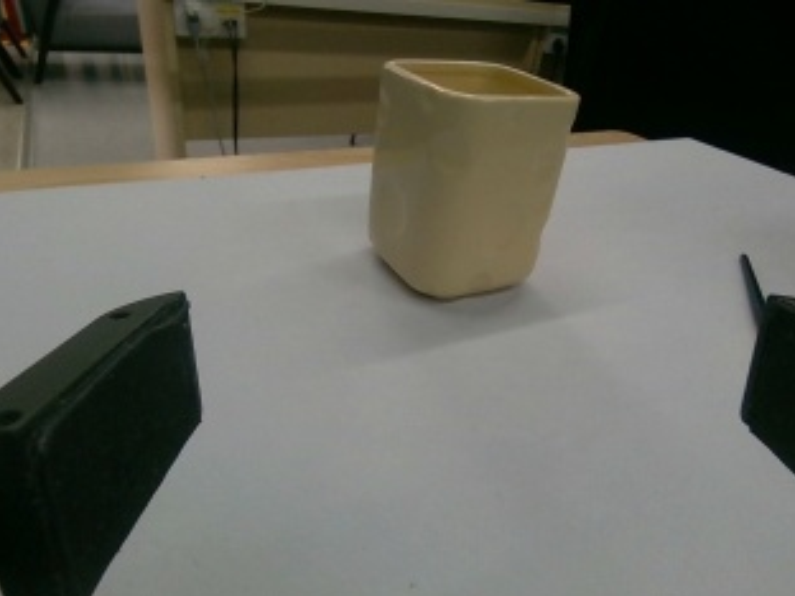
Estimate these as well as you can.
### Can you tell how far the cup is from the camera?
262 millimeters

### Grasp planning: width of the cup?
99 millimeters

